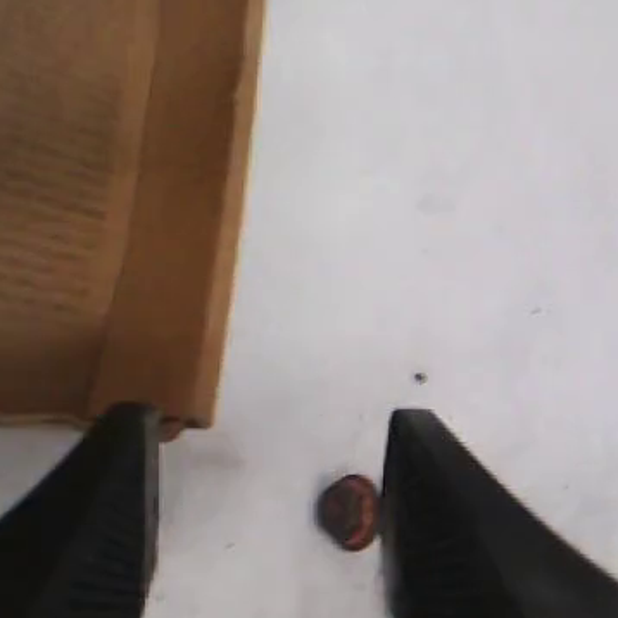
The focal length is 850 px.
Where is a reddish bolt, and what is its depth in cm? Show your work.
Position in the image: (344, 508)
Endpoints: (346, 477), (346, 549)
Span in pixels = 549 - 477 = 72 px
Actual span: about 2.0 cm
Depth = focal length * actual span / span in pixels = 850 * 2.0 / 72 = 23.6 cm
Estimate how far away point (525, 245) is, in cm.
32.9
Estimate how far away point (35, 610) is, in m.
0.068
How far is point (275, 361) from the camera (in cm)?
24.7
